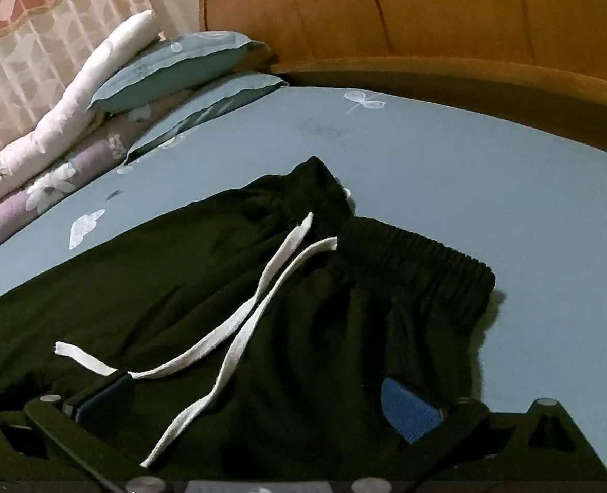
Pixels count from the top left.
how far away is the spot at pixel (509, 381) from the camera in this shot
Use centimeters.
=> 15.9 centimeters
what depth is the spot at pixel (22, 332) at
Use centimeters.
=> 33.7 centimeters
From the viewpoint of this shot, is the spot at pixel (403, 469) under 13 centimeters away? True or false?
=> True
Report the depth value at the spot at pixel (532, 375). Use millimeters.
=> 157 millimeters
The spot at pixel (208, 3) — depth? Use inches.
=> 48.0 inches
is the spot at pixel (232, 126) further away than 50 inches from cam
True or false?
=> False
